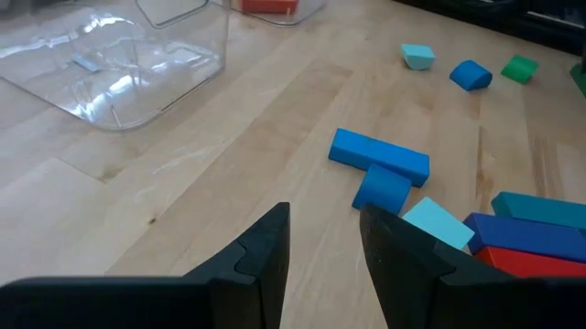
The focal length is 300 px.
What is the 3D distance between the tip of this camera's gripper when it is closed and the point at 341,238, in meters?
0.085

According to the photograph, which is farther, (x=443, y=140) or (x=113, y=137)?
(x=443, y=140)

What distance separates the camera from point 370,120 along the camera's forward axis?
0.275m

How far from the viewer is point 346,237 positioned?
0.189 meters

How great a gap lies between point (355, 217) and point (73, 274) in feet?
0.541

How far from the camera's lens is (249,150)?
0.230 meters

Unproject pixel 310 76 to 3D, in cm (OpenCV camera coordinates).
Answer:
(1.6, -9.7, 31.4)

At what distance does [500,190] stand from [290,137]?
0.174 meters

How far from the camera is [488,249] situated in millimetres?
179

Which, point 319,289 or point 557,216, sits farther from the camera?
point 557,216

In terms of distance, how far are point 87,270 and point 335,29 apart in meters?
0.382

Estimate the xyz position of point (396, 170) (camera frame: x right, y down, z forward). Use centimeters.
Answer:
(7.5, 0.2, 21.9)

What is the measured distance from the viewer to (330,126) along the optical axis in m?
0.261

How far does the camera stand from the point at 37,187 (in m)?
0.184

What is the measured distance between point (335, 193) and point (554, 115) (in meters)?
0.290

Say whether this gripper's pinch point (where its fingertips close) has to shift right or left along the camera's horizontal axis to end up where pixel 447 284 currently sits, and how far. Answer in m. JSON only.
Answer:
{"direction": "right", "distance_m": 0.018}

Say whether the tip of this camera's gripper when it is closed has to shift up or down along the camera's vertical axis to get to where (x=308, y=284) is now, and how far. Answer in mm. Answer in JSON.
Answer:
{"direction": "down", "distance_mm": 46}

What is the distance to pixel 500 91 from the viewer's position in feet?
1.132

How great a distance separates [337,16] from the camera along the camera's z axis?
431mm

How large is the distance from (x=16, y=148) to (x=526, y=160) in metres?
0.405

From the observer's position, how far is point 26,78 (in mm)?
252

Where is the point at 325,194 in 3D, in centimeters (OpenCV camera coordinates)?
(2.1, 1.9, 21.1)

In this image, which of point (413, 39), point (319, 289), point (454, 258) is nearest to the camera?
point (454, 258)

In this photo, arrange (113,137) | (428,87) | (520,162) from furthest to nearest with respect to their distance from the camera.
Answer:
1. (428,87)
2. (520,162)
3. (113,137)

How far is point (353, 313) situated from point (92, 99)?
0.257 metres

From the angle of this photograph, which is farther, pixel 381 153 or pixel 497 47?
pixel 497 47

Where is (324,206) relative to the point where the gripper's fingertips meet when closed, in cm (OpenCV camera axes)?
(1.0, 0.7, 9.4)
